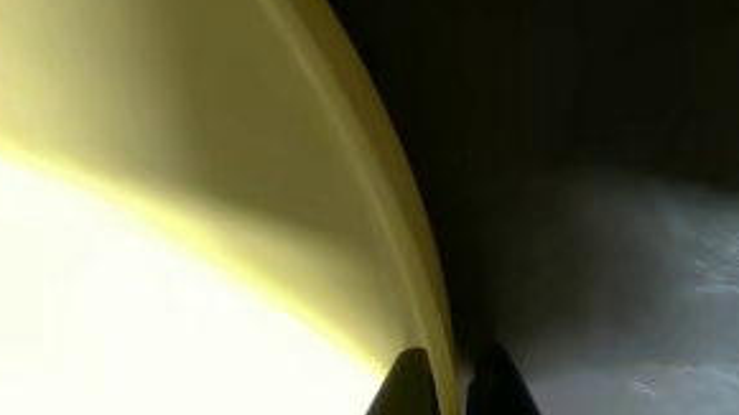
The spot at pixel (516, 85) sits 8.4 centimetres from the camera.
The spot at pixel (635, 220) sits 8.7 centimetres from the camera.
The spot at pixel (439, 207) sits 9.5 centimetres from the camera.
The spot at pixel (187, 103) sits 9.6 centimetres from the camera.
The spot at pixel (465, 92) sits 8.6 centimetres from the camera.
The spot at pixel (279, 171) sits 9.7 centimetres from the camera.
